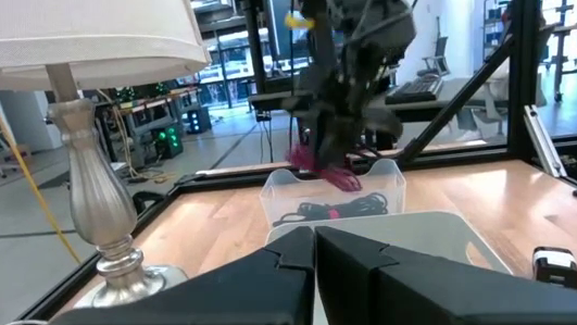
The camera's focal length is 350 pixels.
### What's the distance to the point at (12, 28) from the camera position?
19.8 cm.

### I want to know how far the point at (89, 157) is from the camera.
32.1 cm.

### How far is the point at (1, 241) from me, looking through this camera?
290.9 cm.

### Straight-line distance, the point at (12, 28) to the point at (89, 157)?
14.5 cm.

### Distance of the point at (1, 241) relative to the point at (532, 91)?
378.8 cm.

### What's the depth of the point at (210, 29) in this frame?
481.9 cm.

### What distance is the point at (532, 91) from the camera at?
65.7 cm.

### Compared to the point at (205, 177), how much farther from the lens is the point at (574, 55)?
301.7 cm.

